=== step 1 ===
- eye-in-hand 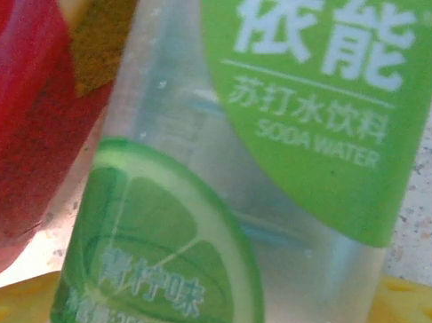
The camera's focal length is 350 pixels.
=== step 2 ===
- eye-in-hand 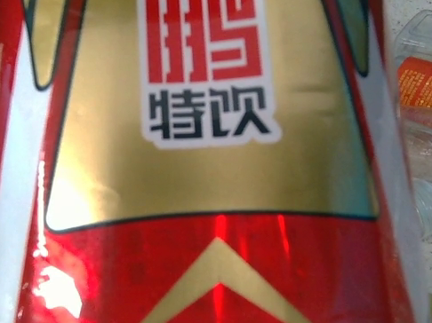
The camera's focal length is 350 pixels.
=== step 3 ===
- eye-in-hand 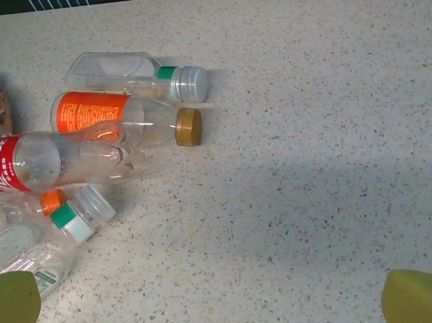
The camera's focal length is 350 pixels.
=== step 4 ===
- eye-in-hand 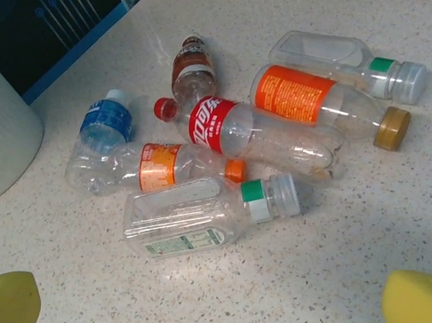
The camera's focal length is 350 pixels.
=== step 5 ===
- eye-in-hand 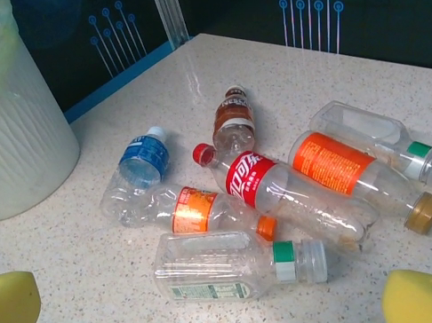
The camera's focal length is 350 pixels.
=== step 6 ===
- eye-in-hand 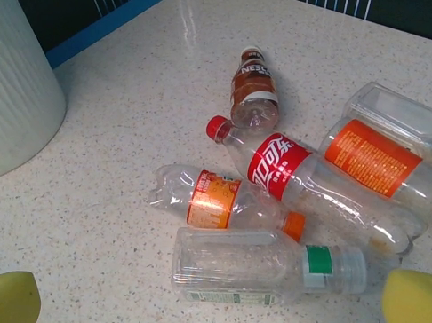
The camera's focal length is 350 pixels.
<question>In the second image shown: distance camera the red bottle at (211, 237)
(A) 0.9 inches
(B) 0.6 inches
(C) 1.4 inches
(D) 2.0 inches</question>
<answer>D</answer>
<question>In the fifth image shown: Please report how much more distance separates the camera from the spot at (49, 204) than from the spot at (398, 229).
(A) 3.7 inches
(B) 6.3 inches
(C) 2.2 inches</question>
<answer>B</answer>
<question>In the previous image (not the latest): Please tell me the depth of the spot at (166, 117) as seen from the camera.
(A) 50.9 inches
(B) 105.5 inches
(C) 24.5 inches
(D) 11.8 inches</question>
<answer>C</answer>
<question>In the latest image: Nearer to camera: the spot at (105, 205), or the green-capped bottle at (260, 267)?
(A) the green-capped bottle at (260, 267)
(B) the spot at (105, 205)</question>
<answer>A</answer>
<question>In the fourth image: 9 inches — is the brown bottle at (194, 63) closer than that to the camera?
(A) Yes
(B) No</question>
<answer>B</answer>
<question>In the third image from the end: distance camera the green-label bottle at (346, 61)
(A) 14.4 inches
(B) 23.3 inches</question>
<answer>A</answer>
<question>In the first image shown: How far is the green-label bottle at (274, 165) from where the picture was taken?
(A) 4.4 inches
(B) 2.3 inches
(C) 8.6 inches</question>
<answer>B</answer>
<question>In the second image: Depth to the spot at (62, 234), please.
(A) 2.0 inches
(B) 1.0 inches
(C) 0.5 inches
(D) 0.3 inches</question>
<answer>A</answer>
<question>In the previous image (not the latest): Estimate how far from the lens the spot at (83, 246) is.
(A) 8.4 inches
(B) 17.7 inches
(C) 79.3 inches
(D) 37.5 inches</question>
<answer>B</answer>
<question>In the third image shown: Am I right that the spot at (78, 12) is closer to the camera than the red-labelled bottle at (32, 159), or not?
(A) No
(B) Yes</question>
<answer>A</answer>
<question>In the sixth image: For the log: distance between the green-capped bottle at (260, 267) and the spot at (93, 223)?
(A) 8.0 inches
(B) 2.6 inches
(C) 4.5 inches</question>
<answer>A</answer>
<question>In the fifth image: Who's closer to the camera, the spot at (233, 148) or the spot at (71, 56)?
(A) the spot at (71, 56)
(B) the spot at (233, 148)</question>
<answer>B</answer>
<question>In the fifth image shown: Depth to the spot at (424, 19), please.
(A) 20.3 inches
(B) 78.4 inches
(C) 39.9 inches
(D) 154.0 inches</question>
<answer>A</answer>
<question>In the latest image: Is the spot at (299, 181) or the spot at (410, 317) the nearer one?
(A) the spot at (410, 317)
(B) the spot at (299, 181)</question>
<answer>A</answer>
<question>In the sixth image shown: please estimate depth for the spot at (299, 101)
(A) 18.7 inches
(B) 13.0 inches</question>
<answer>A</answer>
